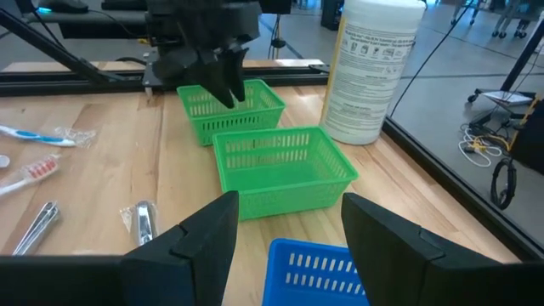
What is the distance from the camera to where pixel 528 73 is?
3048mm

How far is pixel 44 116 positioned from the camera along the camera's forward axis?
455mm

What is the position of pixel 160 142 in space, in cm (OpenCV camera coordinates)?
(-16.8, -1.9, 42.3)

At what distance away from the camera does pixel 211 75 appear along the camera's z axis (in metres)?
0.373

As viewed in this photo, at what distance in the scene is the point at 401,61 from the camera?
383 mm

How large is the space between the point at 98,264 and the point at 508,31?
6966mm

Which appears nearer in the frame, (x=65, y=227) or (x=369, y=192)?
(x=65, y=227)

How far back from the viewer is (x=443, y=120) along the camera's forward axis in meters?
2.391

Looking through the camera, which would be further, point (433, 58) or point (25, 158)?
point (433, 58)

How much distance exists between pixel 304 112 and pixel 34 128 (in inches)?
17.73

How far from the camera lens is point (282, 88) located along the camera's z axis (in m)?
0.619

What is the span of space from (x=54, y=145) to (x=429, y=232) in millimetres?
481

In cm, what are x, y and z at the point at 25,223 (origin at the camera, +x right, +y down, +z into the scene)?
(-25.9, 7.3, 28.9)

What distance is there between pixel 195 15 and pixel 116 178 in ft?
0.750

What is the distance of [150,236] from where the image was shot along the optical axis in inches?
10.92

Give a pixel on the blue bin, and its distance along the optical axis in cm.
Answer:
(319,272), 24.0 cm

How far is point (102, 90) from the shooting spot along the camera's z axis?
0.532 metres

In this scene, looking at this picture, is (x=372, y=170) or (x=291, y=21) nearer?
(x=372, y=170)
